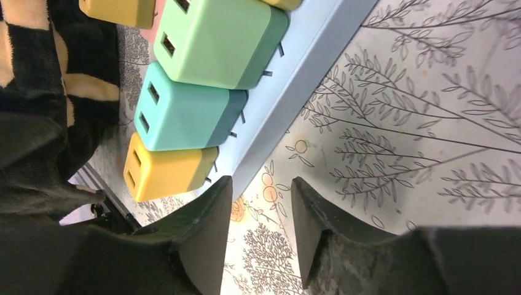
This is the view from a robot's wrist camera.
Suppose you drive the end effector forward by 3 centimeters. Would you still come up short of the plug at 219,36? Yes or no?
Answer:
no
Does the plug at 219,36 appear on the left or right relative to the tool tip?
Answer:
left
